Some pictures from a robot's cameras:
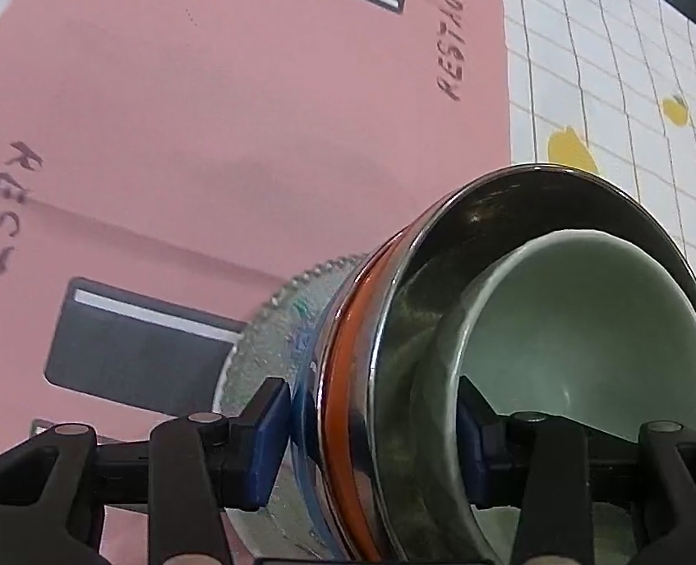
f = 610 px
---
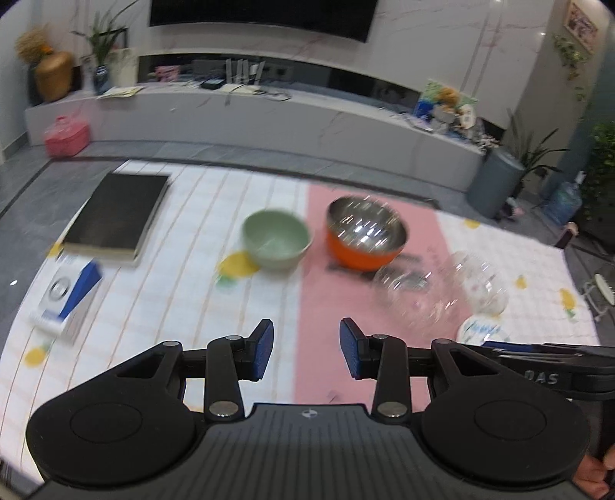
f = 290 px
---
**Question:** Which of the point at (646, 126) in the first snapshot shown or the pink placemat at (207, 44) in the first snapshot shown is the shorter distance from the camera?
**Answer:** the pink placemat at (207, 44) in the first snapshot shown

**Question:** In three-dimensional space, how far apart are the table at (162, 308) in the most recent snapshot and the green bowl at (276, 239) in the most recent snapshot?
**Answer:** 19.2cm

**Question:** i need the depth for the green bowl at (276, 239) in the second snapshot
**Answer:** 42.4cm

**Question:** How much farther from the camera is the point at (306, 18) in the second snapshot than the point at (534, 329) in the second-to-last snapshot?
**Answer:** 90.7cm

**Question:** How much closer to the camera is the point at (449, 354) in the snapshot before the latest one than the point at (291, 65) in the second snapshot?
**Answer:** 122.4cm

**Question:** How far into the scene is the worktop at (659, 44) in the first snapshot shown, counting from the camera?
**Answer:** 51.3cm

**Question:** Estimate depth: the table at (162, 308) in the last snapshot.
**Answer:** 32.2cm

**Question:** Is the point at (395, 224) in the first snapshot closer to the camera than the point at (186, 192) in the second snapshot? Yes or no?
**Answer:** yes

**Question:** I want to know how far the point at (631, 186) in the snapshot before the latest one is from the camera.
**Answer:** 39.8cm

